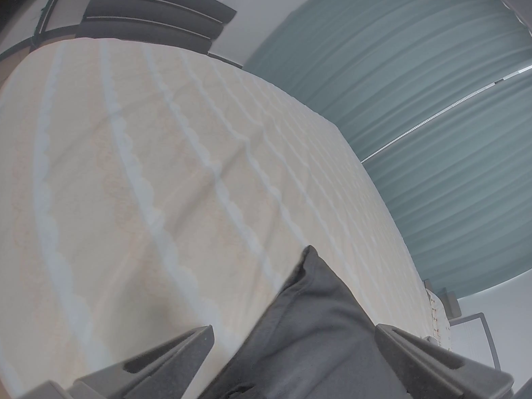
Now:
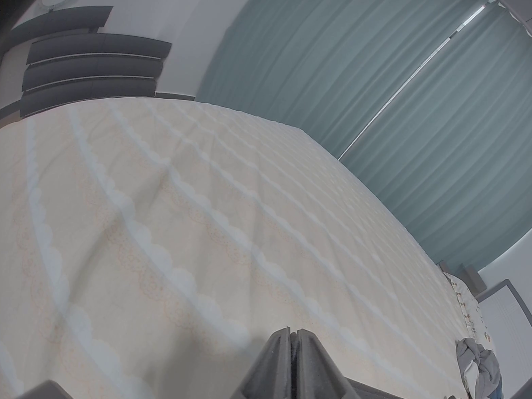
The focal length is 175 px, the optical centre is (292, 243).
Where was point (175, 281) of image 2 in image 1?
[272, 192]
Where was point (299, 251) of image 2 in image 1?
[329, 208]
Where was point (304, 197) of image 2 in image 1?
[334, 179]
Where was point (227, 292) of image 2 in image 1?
[295, 209]
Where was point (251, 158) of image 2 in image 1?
[304, 140]
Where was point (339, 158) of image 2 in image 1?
[362, 161]
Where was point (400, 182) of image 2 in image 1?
[409, 197]
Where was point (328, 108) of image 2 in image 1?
[364, 114]
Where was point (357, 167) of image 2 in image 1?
[373, 174]
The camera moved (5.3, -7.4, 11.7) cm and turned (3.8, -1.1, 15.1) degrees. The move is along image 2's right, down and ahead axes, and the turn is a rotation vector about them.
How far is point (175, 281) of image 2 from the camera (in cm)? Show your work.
Same point in image 1: (272, 192)
Lens distortion: too large to triangulate
Depth by eye: about 11.8 cm
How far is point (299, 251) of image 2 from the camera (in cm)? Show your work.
Same point in image 1: (329, 208)
Lens distortion: small
Corrected for the turn = (329, 208) rotated by (-3.8, 1.1, -15.1) degrees = (323, 211)
Parallax in y = 211 - 251 = -40 px
Pixels from centre = 211 - 243 = -32 px
Depth = (focal length * move down - pixels from centre * move ahead) / parallax = (175 * (-7.4) - (-32) * 11.7) / (-40) = (-1295 - (-374.4)) / (-40) = -920.6 / (-40) = 23.0 cm
